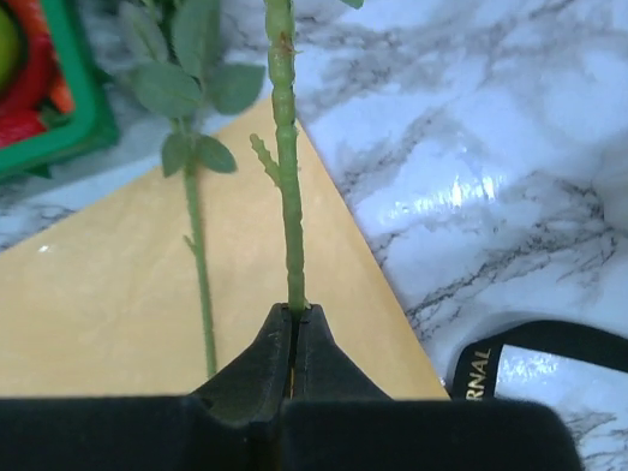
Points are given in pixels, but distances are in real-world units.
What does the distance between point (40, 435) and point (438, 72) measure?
1.030 feet

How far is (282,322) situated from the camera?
0.410 feet

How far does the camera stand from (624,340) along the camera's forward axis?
0.284m

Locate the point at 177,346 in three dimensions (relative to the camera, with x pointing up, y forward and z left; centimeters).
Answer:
(-7.3, 30.9, 9.0)

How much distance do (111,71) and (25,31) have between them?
0.051m

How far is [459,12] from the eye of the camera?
0.306 metres

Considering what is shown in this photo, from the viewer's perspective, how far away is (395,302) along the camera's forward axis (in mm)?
299

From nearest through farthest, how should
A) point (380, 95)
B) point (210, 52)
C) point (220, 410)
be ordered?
point (220, 410), point (210, 52), point (380, 95)

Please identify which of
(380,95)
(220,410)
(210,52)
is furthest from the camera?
(380,95)

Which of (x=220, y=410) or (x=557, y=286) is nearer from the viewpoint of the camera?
(x=220, y=410)

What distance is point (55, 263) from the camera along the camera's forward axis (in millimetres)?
314

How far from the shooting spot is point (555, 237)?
0.297 meters

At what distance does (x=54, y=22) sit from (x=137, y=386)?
0.222 metres

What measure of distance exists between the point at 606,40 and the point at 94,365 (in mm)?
394

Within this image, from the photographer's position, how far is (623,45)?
298 mm

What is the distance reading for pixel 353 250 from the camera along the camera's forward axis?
0.992 feet

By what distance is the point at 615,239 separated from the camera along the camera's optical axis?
0.967 feet

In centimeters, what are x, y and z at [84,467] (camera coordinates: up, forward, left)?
(-1.5, 3.1, 1.5)

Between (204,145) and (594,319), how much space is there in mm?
273

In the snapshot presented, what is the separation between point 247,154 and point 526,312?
0.207 metres

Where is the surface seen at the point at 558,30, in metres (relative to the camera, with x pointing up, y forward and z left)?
(0.130, 0.301, -0.156)

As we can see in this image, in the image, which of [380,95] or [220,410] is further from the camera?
[380,95]

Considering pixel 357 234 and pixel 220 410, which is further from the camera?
pixel 357 234
